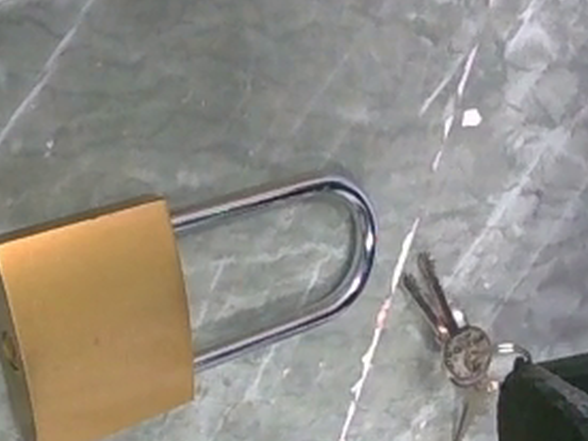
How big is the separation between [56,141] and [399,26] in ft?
0.365

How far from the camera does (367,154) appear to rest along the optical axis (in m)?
0.281

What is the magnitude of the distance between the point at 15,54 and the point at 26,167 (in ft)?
0.087

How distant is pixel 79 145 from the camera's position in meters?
0.226

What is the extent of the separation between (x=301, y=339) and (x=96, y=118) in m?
0.096

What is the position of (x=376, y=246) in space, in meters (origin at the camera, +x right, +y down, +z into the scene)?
(0.025, 0.008, 0.279)

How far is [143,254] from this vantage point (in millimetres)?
225

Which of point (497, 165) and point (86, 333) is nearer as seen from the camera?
point (86, 333)

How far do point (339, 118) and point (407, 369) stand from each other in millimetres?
93

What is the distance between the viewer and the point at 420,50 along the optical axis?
0.933 feet

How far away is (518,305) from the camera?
33.8 cm

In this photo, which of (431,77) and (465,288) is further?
(465,288)

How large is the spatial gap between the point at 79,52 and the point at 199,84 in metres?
0.034

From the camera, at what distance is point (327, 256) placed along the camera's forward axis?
0.279 metres

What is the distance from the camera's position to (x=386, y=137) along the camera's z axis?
0.930 feet

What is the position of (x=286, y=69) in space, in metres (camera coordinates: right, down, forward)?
(-0.002, -0.042, 0.257)

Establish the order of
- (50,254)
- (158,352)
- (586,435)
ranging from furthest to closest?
(158,352) → (50,254) → (586,435)

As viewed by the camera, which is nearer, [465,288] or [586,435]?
[586,435]

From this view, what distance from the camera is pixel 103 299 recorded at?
0.219 meters

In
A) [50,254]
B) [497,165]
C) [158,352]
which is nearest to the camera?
[50,254]

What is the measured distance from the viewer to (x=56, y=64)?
0.717 feet

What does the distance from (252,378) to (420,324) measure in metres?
0.067

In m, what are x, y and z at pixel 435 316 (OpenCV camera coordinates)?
(0.048, 0.033, 0.313)
